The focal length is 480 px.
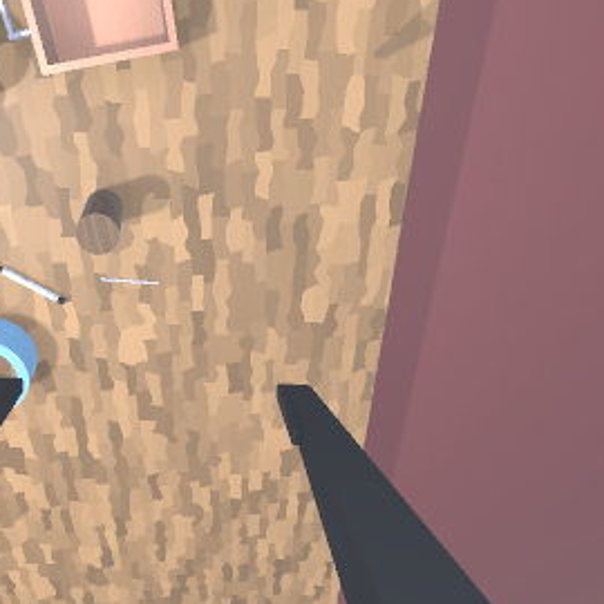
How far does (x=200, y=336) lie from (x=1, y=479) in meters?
0.351

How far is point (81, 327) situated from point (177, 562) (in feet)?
1.508

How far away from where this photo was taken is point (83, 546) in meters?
0.676

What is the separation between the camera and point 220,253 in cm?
52.4

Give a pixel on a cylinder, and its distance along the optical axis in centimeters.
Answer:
[99,222], 38.7 centimeters

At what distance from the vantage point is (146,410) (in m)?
0.592

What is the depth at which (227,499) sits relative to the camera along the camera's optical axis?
70.6 cm

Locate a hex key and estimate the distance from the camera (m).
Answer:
(3, 10), 0.358 m

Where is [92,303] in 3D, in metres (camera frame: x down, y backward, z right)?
(0.001, -0.504, -0.237)

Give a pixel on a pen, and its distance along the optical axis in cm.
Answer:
(30, 285), 46.5 cm

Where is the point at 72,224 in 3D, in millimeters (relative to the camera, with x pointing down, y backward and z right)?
(-81, -459, -239)

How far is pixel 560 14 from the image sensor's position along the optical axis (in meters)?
1.196

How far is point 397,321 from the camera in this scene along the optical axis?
1463 millimetres

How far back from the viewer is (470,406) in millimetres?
1705

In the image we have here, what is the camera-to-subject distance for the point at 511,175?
1347 millimetres
